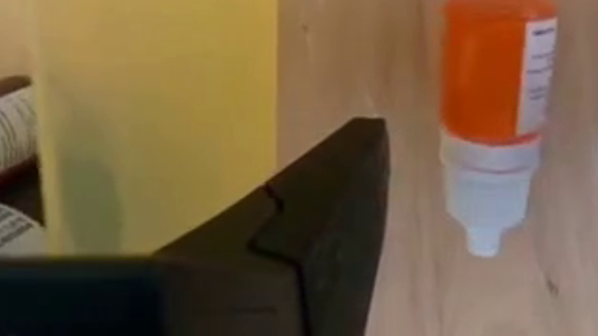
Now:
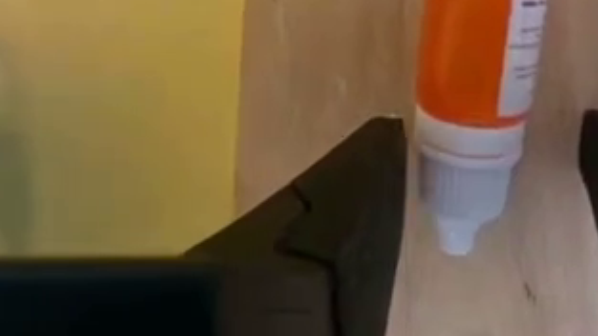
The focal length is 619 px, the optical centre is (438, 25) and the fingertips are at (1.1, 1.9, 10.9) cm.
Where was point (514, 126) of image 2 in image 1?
[531, 142]
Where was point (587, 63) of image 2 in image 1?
[595, 68]
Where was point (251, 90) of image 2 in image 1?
[290, 108]
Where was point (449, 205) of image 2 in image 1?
[476, 213]
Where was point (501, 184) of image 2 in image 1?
[522, 193]
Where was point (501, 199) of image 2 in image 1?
[523, 206]
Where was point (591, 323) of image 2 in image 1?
out of view
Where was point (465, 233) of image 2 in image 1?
[490, 237]
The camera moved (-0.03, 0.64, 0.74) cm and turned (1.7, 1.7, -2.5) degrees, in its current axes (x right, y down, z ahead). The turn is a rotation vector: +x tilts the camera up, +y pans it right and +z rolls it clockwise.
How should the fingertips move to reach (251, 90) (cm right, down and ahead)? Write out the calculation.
Match in image 1: (290, 108)
Lens distortion: small
Corrected for the turn = (290, 108) rotated by (-1.7, -1.7, 2.5) degrees = (266, 120)
Parallax in y = 120 − 90 = 30 px
Pixels from centre = 120 − 25 = 95 px
Depth = (focal length × move down − pixels from centre × move ahead) / parallax = (619 × 0.64 − 95 × 0.74) / 30 = (396.16 − 70.3) / 30 = 325.86 / 30 = 10.9 cm
Right of the camera = (x − centre x) × depth / focal length = (251 − 438) × 10.9 / 619 = -3.3 cm
Down from the camera = (y − centre y) × depth / focal length = (90 − 25) × 10.9 / 619 = 1.1 cm
From the fingertips = (right, down, depth) − fingertips = (-3.3, 1.1, 10.9) − (1.1, 1.9, 10.9) = (-4.4, -0.8, 0.0) cm
Would closing now pinch that exact spot? maybe
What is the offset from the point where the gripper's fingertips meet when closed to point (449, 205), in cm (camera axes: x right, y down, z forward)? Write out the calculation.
Match in image 1: (476, 213)
Lens distortion: small
Corrected for the turn = (476, 213) rotated by (-1.7, -1.7, 2.5) degrees = (449, 234)
Parallax in y = 234 − 205 = 29 px
Pixels from centre = 234 − 25 = 209 px
Depth = (focal length × move down − pixels from centre × move ahead) / parallax = (619 × 0.64 − 209 × 0.74) / 29 = (396.16 − 154.66) / 29 = 241.5 / 29 = 8.3 cm
Right of the camera = (x − centre x) × depth / focal length = (449 − 438) × 8.3 / 619 = 0.1 cm
Down from the camera = (y − centre y) × depth / focal length = (205 − 25) × 8.3 / 619 = 2.4 cm
From the fingertips = (right, down, depth) − fingertips = (0.1, 2.4, 8.3) − (1.1, 1.9, 10.9) = (-1.0, 0.5, -2.6) cm
Would closing now pinch that exact spot? maybe
